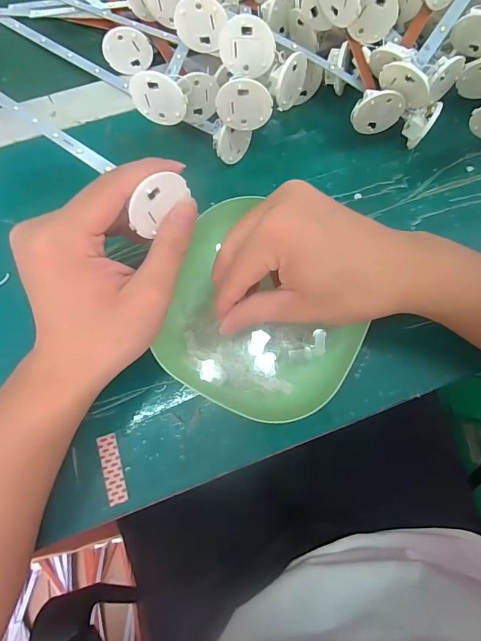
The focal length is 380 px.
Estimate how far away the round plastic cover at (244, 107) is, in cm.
26.4
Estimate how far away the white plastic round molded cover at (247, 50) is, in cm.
26.6
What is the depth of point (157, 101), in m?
0.26
